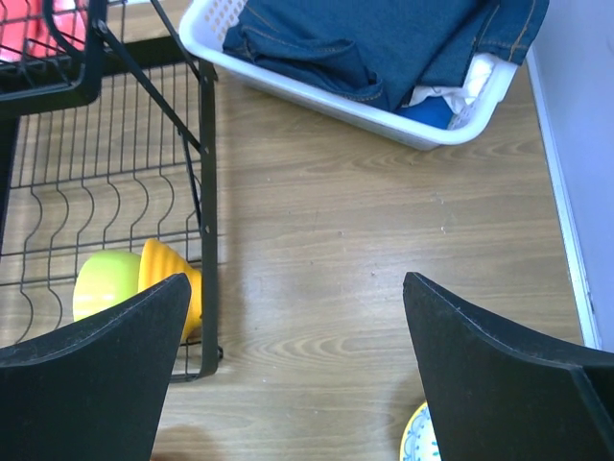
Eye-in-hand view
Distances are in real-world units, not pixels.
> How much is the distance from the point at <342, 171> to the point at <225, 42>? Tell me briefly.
About 19.3 cm apart.
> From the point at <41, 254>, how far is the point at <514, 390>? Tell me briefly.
Around 56.6 cm, point to point.
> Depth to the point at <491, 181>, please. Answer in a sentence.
The depth is 43.8 cm.
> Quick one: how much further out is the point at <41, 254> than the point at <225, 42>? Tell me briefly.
Around 8.0 cm deeper.
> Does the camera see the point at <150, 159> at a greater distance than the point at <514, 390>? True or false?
True.
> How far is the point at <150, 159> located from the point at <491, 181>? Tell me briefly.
roughly 43.1 cm
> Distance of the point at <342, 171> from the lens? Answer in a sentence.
It's roughly 46.4 cm from the lens.
